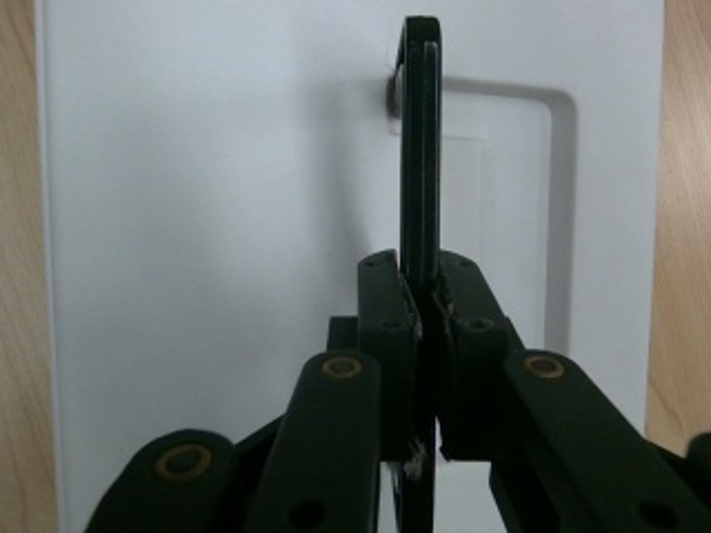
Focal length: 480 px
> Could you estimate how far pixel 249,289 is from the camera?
Its depth is about 11.2 centimeters.
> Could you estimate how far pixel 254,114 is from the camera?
Its depth is about 10.6 centimeters.
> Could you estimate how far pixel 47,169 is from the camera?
Its depth is about 13.5 centimeters.
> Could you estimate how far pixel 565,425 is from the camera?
Its depth is about 5.9 centimeters.
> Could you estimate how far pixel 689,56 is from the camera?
Its depth is about 18.2 centimeters.
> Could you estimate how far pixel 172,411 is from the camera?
Its depth is about 10.9 centimeters.
